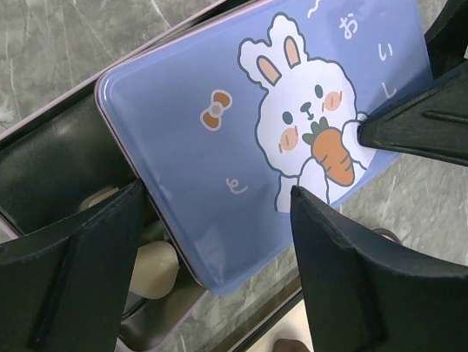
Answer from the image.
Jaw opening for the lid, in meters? 0.114
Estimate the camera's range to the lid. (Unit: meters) 0.159
